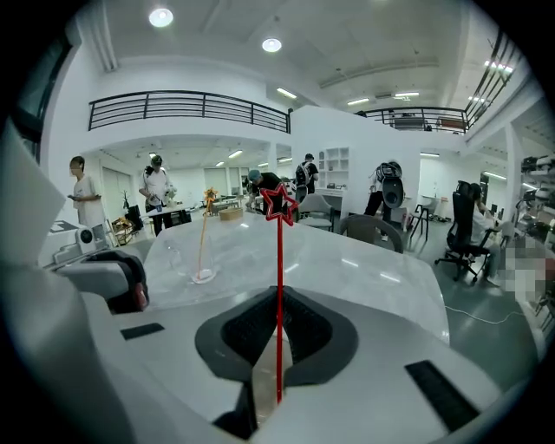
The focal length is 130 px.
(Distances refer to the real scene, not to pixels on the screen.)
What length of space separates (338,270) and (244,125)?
13.695ft

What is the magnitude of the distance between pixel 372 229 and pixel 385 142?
2875 mm

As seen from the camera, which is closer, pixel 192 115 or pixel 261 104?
pixel 192 115

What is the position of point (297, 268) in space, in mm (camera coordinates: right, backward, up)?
(47, -333, -118)

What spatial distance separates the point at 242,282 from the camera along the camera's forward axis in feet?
0.95

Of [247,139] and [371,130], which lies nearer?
[371,130]

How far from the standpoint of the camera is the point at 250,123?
126.67 inches

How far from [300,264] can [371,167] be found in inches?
137.78

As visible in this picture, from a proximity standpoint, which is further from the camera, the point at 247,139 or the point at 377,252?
the point at 247,139

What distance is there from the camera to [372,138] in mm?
2467

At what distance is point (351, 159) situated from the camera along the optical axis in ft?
9.67

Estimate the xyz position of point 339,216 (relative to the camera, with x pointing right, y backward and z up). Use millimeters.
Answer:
(1624, -3389, 194)

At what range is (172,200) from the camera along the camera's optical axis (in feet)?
4.40

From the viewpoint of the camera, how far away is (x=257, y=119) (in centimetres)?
335.9

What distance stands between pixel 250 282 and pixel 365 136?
12.820 feet

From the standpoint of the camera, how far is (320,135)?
131.05 inches

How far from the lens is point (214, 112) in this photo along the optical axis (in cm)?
259.2

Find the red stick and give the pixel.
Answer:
(280, 259)
